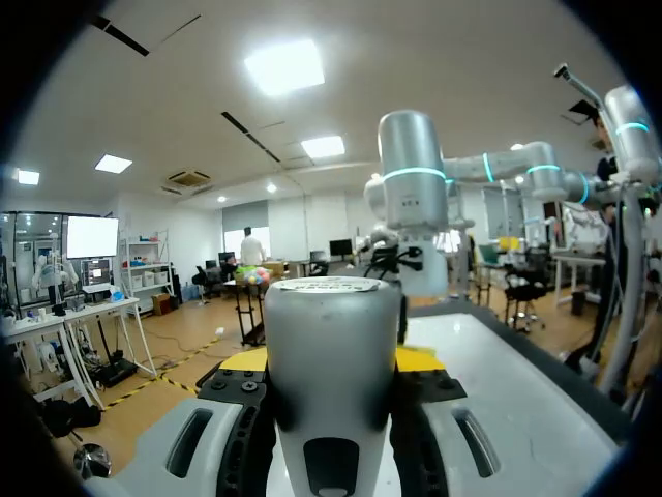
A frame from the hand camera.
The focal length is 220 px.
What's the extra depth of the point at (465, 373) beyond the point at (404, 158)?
5.1 centimetres
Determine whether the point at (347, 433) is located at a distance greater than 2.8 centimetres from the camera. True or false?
true
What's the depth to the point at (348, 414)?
6.4 centimetres
